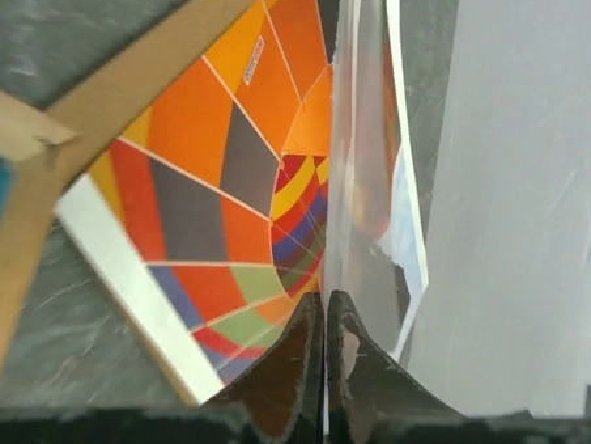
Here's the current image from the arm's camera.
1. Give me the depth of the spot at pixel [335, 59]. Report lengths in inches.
13.3 inches.
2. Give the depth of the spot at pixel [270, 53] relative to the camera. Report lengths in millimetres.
272 millimetres.
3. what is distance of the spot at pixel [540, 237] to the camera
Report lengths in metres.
0.593 metres.
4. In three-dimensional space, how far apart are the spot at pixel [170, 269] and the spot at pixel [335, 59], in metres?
0.173 metres.
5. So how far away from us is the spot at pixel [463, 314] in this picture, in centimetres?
63.4 centimetres.
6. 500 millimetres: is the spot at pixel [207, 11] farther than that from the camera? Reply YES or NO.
NO.
